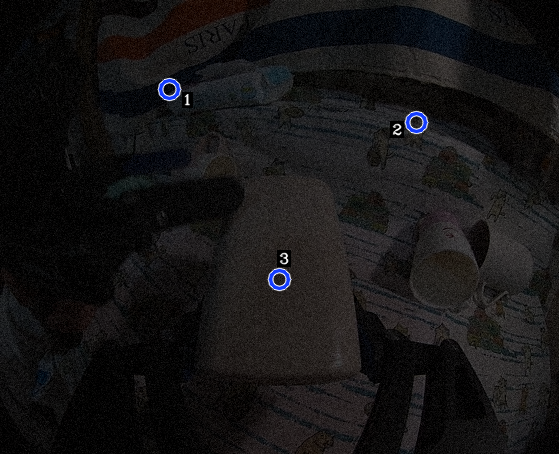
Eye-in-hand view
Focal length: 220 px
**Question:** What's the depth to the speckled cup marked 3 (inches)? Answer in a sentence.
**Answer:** The depth is 3.0 inches.

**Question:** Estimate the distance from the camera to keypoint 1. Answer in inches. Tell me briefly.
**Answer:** Roughly 11.9 inches from the viewpoint.

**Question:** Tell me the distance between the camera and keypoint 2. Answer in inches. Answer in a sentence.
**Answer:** Keypoint 2 sits about 9.3 inches away.

